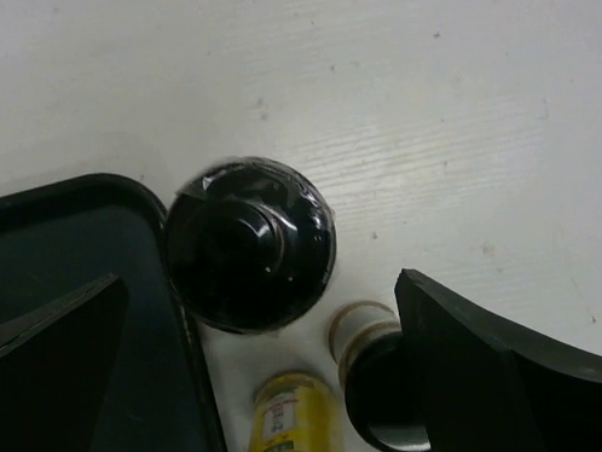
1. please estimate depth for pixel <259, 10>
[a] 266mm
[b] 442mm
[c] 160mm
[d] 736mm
a
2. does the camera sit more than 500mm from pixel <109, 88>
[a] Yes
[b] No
b
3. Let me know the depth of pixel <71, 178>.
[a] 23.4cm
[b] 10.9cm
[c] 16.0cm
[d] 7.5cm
a
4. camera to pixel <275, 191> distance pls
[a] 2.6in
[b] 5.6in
b
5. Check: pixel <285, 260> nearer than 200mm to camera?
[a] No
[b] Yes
b
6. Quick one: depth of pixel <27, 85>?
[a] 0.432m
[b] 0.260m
b
